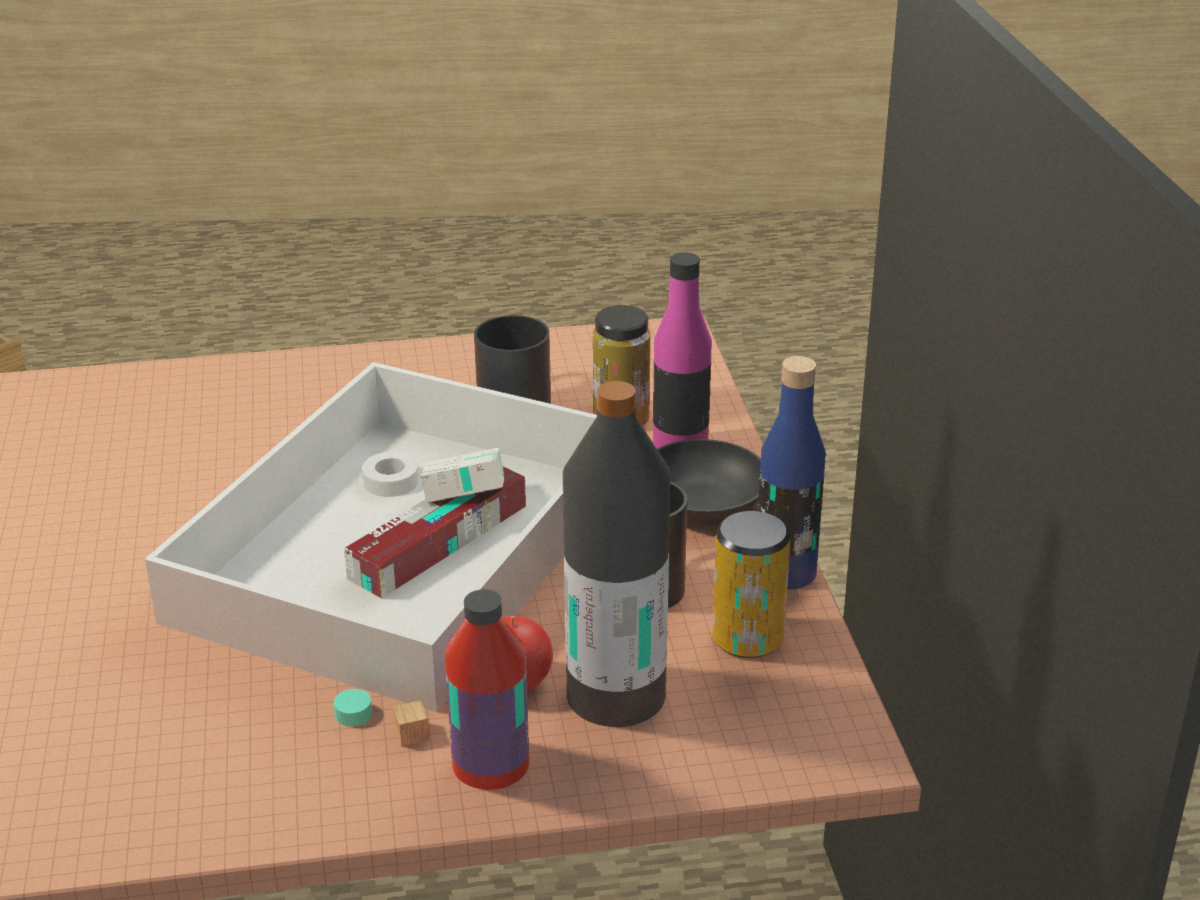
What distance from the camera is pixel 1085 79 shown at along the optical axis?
4484mm

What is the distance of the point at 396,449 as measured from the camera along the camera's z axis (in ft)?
6.152

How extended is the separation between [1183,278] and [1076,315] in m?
0.209

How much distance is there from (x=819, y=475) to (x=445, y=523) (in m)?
0.366

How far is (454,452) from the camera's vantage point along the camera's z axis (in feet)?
6.134

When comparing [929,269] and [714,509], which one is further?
[929,269]

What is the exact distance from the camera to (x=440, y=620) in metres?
1.623

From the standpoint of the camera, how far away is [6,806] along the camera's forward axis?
1422 millimetres

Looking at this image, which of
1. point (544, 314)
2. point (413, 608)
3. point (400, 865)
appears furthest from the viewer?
point (544, 314)

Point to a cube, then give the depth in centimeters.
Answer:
[411,723], 147.1 centimeters

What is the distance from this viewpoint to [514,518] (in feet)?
5.786

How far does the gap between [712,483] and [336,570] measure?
402 mm

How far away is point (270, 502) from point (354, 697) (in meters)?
0.311

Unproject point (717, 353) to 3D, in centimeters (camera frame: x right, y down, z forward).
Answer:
(13.9, -11.4, 205.7)

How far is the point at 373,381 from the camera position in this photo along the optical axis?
6.195 ft

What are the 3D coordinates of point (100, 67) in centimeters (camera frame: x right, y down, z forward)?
(-126.3, -96.7, 439.3)

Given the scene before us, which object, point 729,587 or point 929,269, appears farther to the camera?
point 929,269

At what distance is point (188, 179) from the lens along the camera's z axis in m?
4.562
